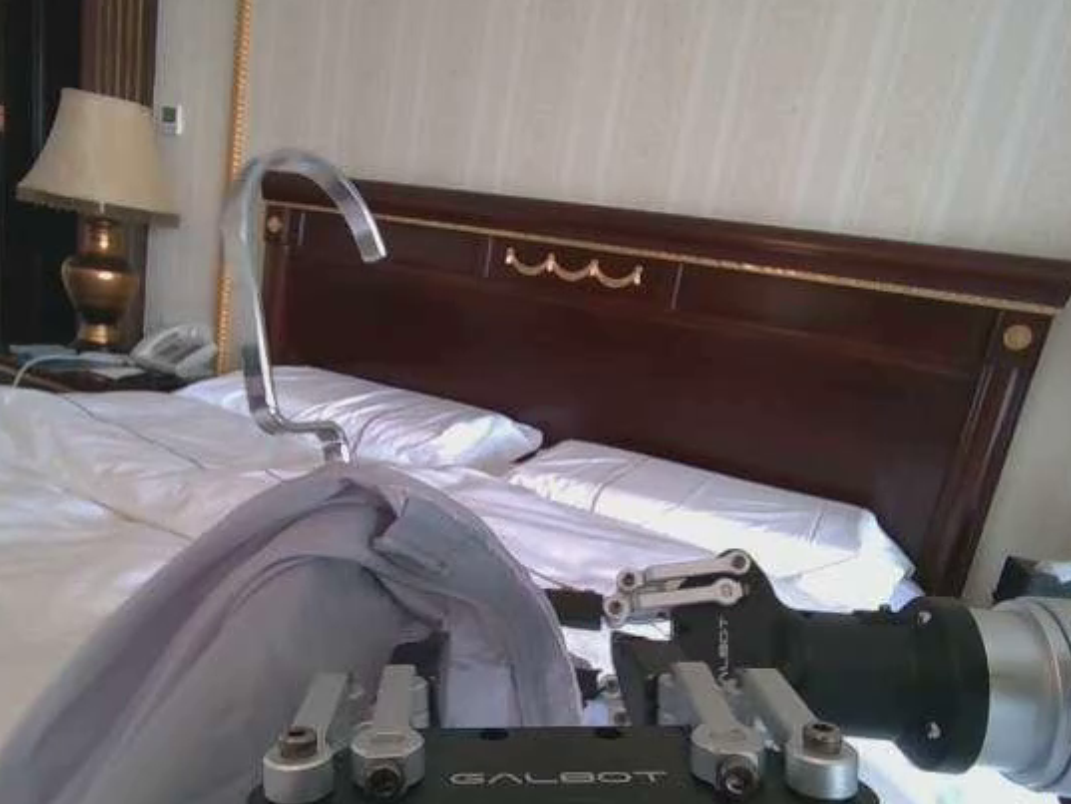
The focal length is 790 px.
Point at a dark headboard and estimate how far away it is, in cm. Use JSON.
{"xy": [840, 368], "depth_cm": 161.5}
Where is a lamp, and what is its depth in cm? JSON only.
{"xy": [96, 168], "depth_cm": 220.2}
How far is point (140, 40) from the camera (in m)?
2.466
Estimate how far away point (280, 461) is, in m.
1.298
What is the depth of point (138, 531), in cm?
107.0
